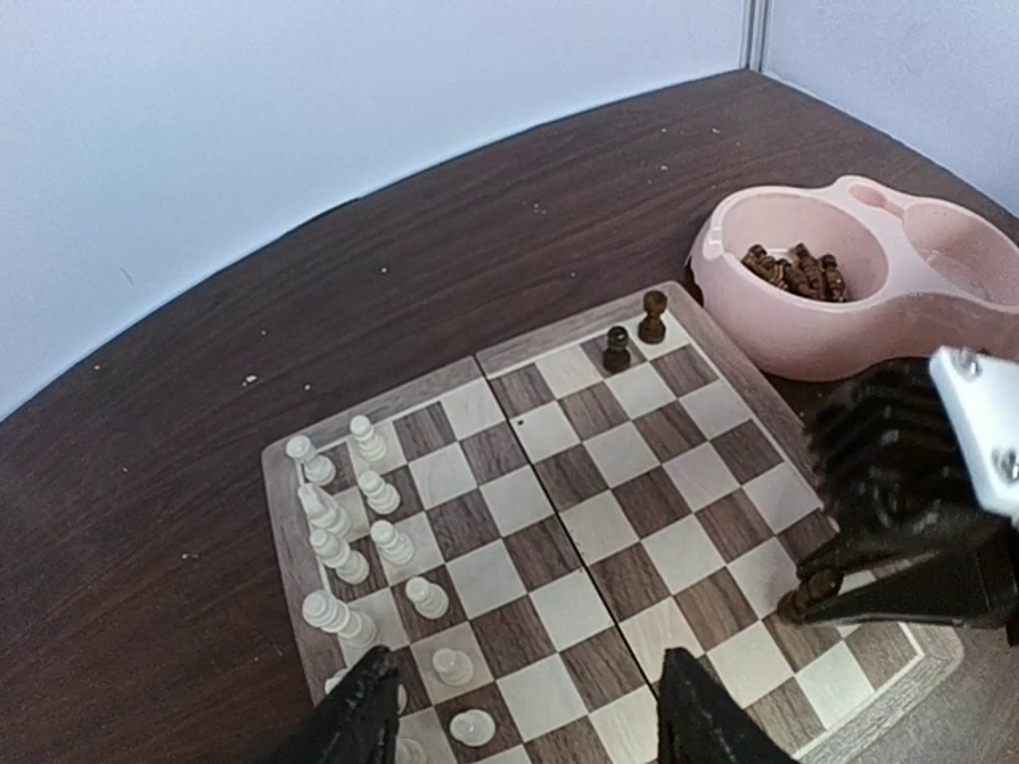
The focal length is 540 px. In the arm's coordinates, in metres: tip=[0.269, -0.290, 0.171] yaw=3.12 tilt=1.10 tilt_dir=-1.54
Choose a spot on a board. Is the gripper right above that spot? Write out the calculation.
Board: at (602, 518)
Where the gripper would land: (562, 721)
Offset right in the picture ≈ 0.021 m
Offset up in the picture ≈ 0.094 m
Picture right, in the arm's axes = (cos(yaw), sin(yaw)) = (cos(3.12), sin(3.12)) = (-1.000, 0.022)
Picture up, in the arm's axes = (-sin(yaw), cos(yaw)) = (-0.022, -1.000)
Move = offset right * picture right + offset up * picture up = 0.021 * (-1.000, 0.022) + 0.094 * (-0.022, -1.000) = (-0.023, -0.094) m
New position = tip + move = (0.269, -0.290) + (-0.023, -0.094) = (0.246, -0.384) m
Length of the move = sqrt((-0.023)^2 + (-0.094)^2) = 0.097 m
Lined up (within 0.02 m)? 0.097 >= 0.02, so no
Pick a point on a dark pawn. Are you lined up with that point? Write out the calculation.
Dark pawn: at (616, 357)
Where the gripper would land: (562, 721)
Offset right in the picture ≈ 0.036 m
Offset up in the picture ≈ 0.185 m
Picture right, in the arm's axes = (cos(yaw), sin(yaw)) = (cos(3.12), sin(3.12)) = (-1.000, 0.022)
Picture up, in the arm's axes = (-sin(yaw), cos(yaw)) = (-0.022, -1.000)
Move = offset right * picture right + offset up * picture up = 0.036 * (-1.000, 0.022) + 0.185 * (-0.022, -1.000) = (-0.040, -0.184) m
New position = tip + move = (0.269, -0.290) + (-0.040, -0.184) = (0.229, -0.474) m
Length of the move = sqrt((-0.040)^2 + (-0.184)^2) = 0.188 m
Lined up (within 0.02 m)? 0.188 >= 0.02, so no
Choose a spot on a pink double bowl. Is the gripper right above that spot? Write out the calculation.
Pink double bowl: at (929, 269)
Where the gripper would land: (562, 721)
Offset right in the picture ≈ 0.267 m
Offset up in the picture ≈ 0.236 m
Picture right, in the arm's axes = (cos(yaw), sin(yaw)) = (cos(3.12), sin(3.12)) = (-1.000, 0.022)
Picture up, in the arm's axes = (-sin(yaw), cos(yaw)) = (-0.022, -1.000)
Move = offset right * picture right + offset up * picture up = 0.267 * (-1.000, 0.022) + 0.236 * (-0.022, -1.000) = (-0.272, -0.230) m
New position = tip + move = (0.269, -0.290) + (-0.272, -0.230) = (-0.003, -0.520) m
Length of the move = sqrt((-0.272)^2 + (-0.230)^2) = 0.356 m
Lined up (within 0.02 m)? 0.356 >= 0.02, so no
